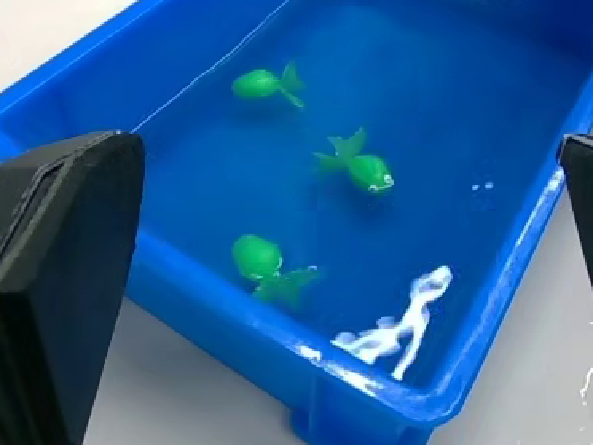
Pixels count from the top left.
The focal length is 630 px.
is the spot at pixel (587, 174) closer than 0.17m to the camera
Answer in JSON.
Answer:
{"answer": true}
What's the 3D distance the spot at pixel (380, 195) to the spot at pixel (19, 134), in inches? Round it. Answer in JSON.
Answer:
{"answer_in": 6}
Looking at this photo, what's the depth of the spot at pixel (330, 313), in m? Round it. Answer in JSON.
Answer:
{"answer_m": 0.25}
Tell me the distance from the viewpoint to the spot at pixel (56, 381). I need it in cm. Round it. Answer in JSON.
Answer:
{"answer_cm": 7}
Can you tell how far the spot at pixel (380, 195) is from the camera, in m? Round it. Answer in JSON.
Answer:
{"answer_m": 0.28}
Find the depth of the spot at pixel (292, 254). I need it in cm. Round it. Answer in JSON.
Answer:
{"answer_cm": 26}
